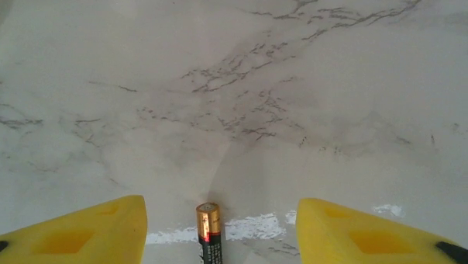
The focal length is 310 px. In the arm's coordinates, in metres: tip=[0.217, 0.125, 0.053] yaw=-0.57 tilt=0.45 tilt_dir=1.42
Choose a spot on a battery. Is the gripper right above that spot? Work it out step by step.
Battery: pixel (208, 211)
Where the gripper would land: (241, 173)
Gap right in the image: about -0.013 m
Gap up in the image: about -0.015 m
Image right, in the arm's axes = (cos(yaw), sin(yaw)) = (cos(-0.57), sin(-0.57)) = (0.842, -0.540)
Image up, in the arm's axes = (-sin(yaw), cos(yaw)) = (0.540, 0.842)
Move = gap right * image right + gap up * image up = -0.013 * (0.842, -0.540) + (-0.015) * (0.540, 0.842) = (-0.019, -0.006) m
Target = tip + move = (0.217, 0.125) + (-0.019, -0.006) = (0.198, 0.119) m
Length of the move = sqrt((-0.019)^2 + (-0.006)^2) = 0.01992 m
Lined up (within 0.02 m)? 0.01992 < 0.02, so yes
